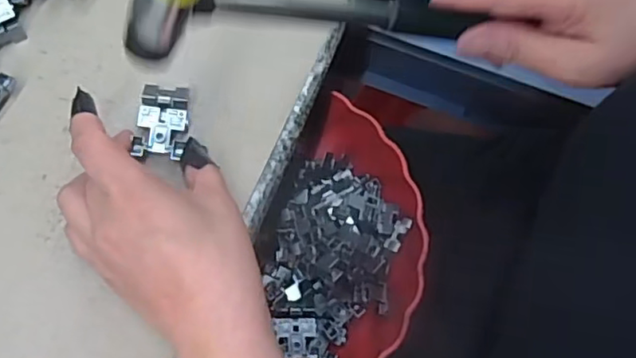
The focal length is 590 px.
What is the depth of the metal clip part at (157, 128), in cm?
34.8
